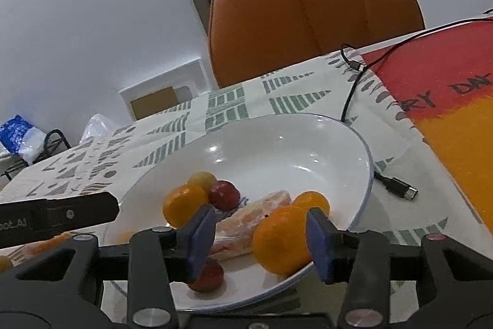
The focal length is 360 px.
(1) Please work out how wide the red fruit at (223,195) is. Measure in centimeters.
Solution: 2.5 cm
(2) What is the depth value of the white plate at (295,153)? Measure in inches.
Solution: 11.6 in
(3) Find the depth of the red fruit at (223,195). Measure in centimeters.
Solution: 27.4 cm
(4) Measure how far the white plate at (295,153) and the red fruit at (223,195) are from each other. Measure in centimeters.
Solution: 6.9 cm
